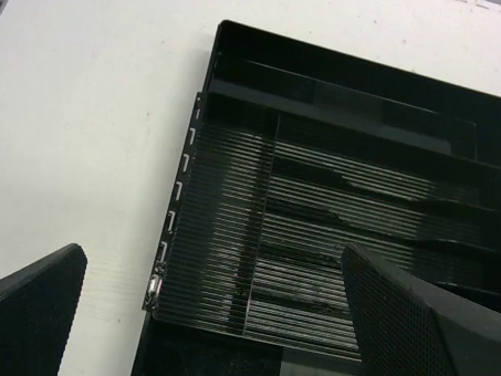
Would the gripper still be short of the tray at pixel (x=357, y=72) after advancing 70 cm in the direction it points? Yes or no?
No
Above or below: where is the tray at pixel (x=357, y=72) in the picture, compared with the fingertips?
Above
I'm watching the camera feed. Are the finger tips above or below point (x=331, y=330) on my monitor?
Above
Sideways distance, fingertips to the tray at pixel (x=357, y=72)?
14.7 cm right
